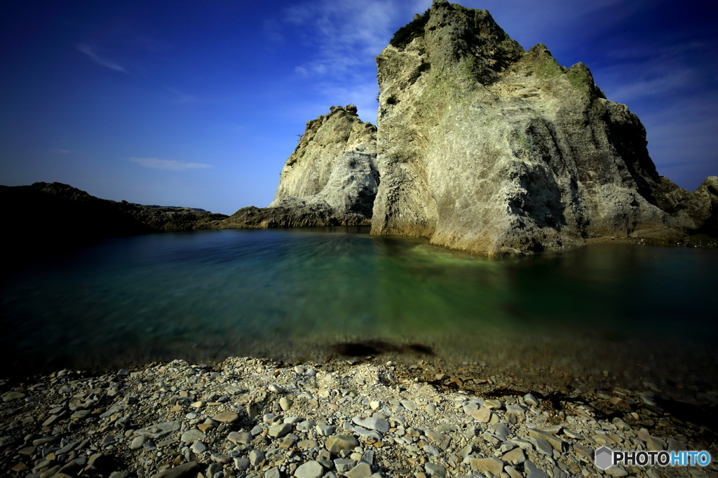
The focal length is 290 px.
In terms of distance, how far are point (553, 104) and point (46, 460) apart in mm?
17876

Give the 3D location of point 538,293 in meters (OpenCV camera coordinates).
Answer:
(3.73, 1.13, 6.03)

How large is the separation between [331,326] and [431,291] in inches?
103

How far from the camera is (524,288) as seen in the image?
6.35m

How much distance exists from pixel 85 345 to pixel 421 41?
18.4m

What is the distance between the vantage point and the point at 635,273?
23.9 ft

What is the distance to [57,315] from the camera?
5.51 m

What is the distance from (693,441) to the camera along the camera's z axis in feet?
7.87

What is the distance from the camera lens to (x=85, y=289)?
23.6 feet

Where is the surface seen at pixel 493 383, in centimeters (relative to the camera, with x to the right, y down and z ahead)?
(147, 158, 318)

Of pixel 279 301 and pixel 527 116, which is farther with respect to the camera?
pixel 527 116

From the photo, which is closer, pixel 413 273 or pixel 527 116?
pixel 413 273

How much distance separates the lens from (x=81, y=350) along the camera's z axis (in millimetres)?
4156

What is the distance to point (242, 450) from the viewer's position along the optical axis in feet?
7.11

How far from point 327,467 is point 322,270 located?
22.8 feet

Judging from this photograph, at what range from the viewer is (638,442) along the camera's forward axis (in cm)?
234

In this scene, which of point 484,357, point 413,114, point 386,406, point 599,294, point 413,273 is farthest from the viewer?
point 413,114

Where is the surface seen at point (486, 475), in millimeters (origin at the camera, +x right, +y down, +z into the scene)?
(886, 1639, 2008)

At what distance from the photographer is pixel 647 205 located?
1220 cm

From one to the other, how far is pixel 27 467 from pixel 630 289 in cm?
911

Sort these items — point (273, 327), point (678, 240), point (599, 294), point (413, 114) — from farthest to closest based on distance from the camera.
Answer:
1. point (413, 114)
2. point (678, 240)
3. point (599, 294)
4. point (273, 327)

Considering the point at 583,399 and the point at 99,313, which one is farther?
the point at 99,313

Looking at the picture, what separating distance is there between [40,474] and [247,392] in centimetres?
140
